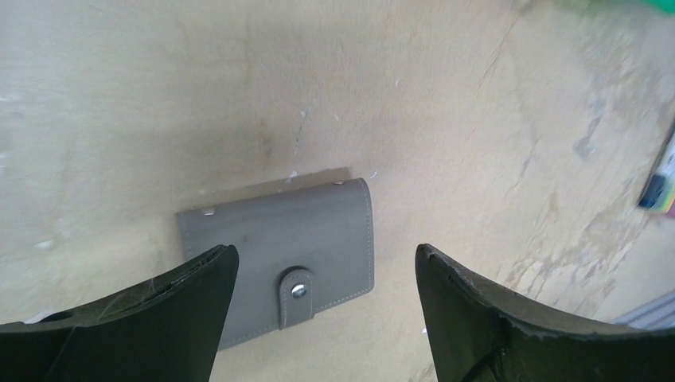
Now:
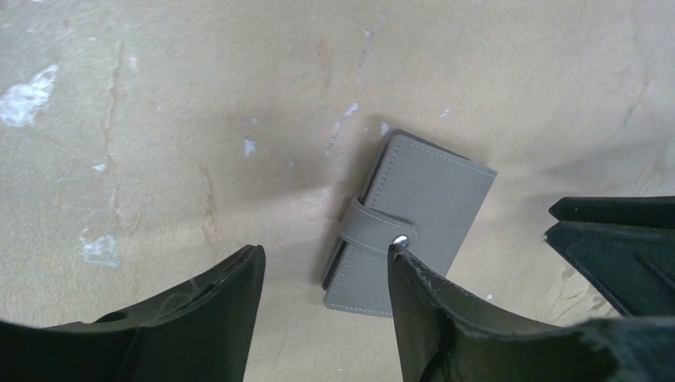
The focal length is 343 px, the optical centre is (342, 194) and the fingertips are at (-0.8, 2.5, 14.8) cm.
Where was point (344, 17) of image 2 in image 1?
[282, 102]
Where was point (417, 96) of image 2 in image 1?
[348, 163]
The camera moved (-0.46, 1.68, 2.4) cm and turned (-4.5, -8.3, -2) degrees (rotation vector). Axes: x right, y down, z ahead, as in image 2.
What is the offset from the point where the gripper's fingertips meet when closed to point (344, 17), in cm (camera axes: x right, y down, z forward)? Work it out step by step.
Same point in image 1: (282, 102)
Lens distortion: small
Corrected for the turn = (282, 102) rotated by (4.5, 8.3, 2) degrees = (335, 73)
Disparity in y = 73 − 17 = 56 px
Pixels from centre = 73 − 194 = -121 px
Depth = (focal length × move down − pixels from centre × move ahead) ÷ disparity = (343 × 1.68 − (-121) × 2.4) ÷ 56 = (576.24 − (-290.4)) ÷ 56 = 866.64 ÷ 56 = 15.5 cm
Right of the camera = (x − centre x) × depth ÷ focal length = (344 − 342) × 15.5 ÷ 343 = 0.1 cm
Down from the camera = (y − centre y) × depth ÷ focal length = (17 − 194) × 15.5 ÷ 343 = -8.0 cm
Offset = (right, down, depth) − fingertips = (0.1, -8.0, 15.5) − (-0.8, 2.5, 14.8) = (0.9, -10.5, 0.7) cm
Between the fingers? no
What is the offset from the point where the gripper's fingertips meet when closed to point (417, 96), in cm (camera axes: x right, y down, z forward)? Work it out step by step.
Same point in image 1: (348, 163)
Lens distortion: small
Corrected for the turn = (348, 163) rotated by (4.5, 8.3, 2) degrees = (400, 136)
Disparity in y = 136 − 96 = 40 px
Pixels from centre = 136 − 194 = -58 px
Depth = (focal length × move down − pixels from centre × move ahead) ÷ disparity = (343 × 1.68 − (-58) × 2.4) ÷ 40 = (576.24 − (-139.2)) ÷ 40 = 715.44 ÷ 40 = 17.9 cm
Right of the camera = (x − centre x) × depth ÷ focal length = (417 − 342) × 17.9 ÷ 343 = 3.9 cm
Down from the camera = (y − centre y) × depth ÷ focal length = (96 − 194) × 17.9 ÷ 343 = -5.1 cm
Offset = (right, down, depth) − fingertips = (3.9, -5.1, 17.9) − (-0.8, 2.5, 14.8) = (4.7, -7.6, 3.1) cm
Between the fingers? no
